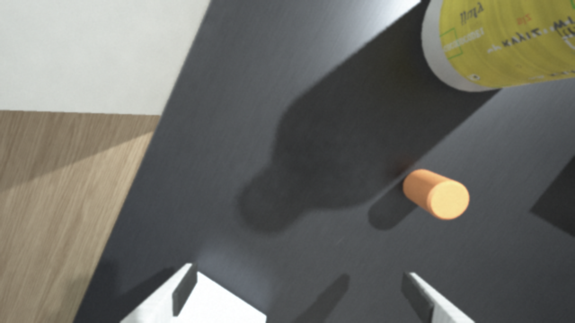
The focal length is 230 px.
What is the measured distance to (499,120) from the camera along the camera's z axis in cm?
12.9

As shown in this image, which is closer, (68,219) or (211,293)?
(211,293)

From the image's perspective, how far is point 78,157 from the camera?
1.109m

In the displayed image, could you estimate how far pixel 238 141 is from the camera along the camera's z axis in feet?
0.448

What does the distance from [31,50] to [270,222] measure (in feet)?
1.678

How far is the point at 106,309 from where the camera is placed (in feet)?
0.528

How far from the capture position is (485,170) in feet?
0.442

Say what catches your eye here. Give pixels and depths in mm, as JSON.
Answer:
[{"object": "cylinder", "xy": [436, 194], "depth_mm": 110}]

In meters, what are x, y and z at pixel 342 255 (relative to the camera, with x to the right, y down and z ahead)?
(0.035, 0.060, 0.147)

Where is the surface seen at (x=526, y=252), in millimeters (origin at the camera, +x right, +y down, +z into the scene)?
(147, 56, 143)

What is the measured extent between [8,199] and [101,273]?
1629 millimetres

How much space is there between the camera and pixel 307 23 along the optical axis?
124 millimetres

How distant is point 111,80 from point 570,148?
28.96 inches

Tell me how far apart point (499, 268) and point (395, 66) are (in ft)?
0.466

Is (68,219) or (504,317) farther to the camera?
(68,219)

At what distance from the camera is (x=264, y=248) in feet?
0.487

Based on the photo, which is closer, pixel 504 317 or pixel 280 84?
pixel 280 84

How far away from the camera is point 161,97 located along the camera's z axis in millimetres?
768
